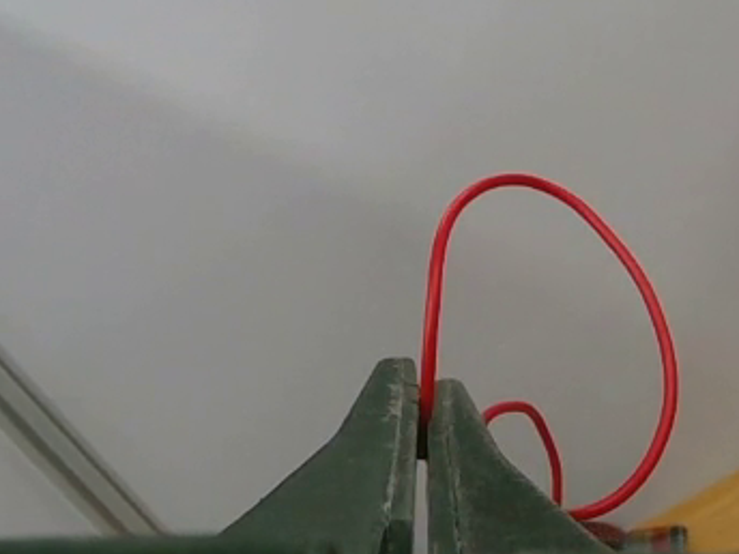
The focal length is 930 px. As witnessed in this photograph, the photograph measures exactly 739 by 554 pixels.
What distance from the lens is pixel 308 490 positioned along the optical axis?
0.310ft

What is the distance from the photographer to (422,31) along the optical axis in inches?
25.61

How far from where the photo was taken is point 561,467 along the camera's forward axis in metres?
0.811

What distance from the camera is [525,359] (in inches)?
30.11

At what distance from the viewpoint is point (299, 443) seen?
77.9 cm

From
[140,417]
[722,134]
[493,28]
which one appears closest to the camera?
[493,28]

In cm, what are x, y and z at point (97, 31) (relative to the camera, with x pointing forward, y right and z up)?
(63.3, -18.1, 16.5)

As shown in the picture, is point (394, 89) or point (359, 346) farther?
point (359, 346)

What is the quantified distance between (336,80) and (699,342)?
1.239 feet

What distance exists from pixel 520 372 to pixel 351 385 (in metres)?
0.141

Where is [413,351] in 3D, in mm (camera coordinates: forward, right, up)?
(753, 37, -60)

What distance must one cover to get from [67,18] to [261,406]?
1.075ft

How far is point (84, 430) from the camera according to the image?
0.754 meters

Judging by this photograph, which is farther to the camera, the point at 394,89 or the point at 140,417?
the point at 140,417

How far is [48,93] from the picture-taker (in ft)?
2.118

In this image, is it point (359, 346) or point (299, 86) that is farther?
point (359, 346)

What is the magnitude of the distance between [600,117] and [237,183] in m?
0.274

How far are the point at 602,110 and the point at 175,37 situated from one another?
312 mm

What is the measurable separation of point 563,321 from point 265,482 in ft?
0.935

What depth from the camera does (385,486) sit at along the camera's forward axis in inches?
3.76

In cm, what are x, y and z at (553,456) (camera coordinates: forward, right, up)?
(78.8, 15.8, -15.4)

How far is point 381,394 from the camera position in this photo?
0.131 m

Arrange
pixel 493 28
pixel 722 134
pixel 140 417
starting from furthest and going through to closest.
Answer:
pixel 140 417
pixel 722 134
pixel 493 28
